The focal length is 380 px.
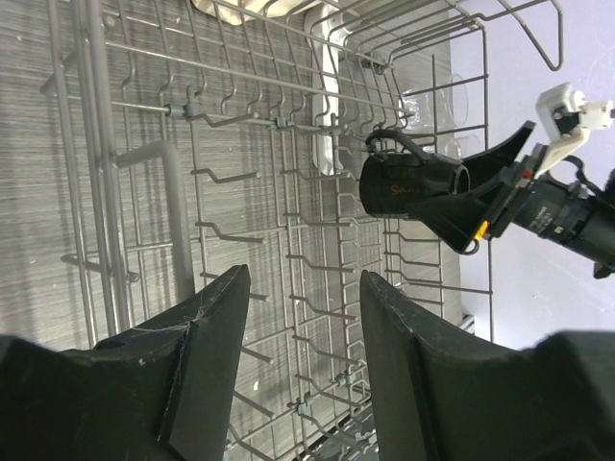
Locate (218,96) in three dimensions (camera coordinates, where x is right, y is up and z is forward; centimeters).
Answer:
(-8.9, 13.5, 37.3)

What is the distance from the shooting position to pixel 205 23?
0.358m

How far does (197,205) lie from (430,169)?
0.810 ft

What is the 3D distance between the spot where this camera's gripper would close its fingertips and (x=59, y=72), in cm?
16.9

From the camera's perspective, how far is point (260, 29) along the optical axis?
16.10 inches

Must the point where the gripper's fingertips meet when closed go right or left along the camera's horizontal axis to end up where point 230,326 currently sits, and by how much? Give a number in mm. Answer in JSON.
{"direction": "left", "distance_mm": 22}

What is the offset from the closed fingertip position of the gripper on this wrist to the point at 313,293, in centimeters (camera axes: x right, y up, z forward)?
(1.0, -6.1, 32.9)

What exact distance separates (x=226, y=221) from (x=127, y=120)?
0.136m

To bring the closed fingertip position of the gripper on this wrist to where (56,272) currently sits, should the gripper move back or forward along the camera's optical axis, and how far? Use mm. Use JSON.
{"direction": "forward", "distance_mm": 124}

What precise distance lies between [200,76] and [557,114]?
323mm

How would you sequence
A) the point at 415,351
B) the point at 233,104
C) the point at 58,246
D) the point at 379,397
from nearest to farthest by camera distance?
the point at 415,351
the point at 379,397
the point at 58,246
the point at 233,104

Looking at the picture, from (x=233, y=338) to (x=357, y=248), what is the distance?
433 mm

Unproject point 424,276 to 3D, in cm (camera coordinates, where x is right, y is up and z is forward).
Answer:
(21.8, -8.3, 70.4)

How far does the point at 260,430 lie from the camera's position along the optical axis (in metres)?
0.412

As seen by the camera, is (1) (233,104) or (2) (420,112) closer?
(1) (233,104)

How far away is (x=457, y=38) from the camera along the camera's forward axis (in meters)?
0.820

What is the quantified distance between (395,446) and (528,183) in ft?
1.090

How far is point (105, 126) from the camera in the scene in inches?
6.09

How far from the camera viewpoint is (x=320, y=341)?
0.488 m

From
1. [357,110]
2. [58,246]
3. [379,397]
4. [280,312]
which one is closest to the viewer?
[379,397]

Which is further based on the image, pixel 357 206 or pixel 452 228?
pixel 357 206

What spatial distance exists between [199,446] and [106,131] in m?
0.128

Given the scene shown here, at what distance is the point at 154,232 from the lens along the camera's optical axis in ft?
1.074

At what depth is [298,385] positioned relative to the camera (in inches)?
17.85

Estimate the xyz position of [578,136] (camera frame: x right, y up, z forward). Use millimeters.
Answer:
(231, 81, 316)

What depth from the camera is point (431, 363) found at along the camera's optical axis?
0.065m
